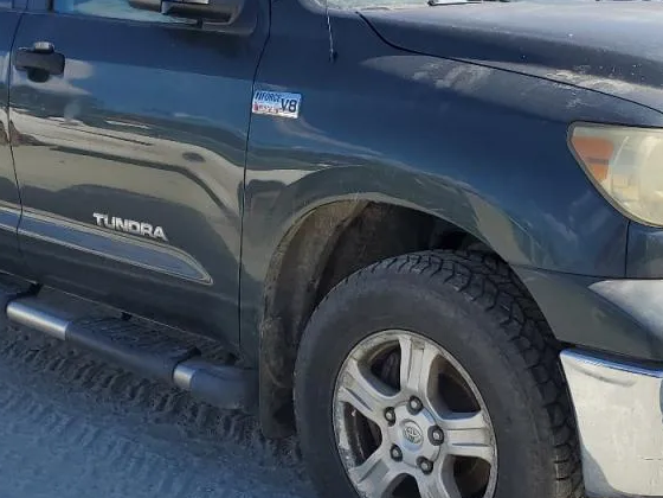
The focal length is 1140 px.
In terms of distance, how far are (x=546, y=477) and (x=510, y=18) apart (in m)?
1.27

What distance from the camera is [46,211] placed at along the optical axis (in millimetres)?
4096

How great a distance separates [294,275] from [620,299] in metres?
1.16

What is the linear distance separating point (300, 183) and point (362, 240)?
30 centimetres

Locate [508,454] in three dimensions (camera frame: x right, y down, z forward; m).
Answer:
(0.42, 0.49, 2.72)

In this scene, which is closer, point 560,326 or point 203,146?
point 560,326

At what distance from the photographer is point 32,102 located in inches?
159

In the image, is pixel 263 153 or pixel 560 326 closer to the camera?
pixel 560 326

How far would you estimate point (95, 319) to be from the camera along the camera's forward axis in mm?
4085

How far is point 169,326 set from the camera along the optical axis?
3763mm

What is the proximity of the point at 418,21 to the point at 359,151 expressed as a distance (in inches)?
16.4

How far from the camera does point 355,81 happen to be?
9.98ft

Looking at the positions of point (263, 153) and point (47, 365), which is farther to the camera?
point (47, 365)

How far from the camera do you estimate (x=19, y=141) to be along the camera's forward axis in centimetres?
413

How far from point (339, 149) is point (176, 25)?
0.84 metres

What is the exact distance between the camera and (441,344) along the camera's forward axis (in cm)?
281

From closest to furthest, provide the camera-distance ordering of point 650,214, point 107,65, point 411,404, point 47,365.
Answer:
point 650,214, point 411,404, point 107,65, point 47,365

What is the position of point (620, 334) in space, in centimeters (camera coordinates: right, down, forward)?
(64, 19, 248)

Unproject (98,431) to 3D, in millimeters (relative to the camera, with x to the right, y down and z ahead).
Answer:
(-837, 655, 4160)

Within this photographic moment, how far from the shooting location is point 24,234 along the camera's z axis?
4.23 metres

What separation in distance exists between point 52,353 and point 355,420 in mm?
2314

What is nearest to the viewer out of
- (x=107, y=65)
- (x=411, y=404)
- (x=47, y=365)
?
(x=411, y=404)

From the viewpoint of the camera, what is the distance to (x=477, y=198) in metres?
2.71
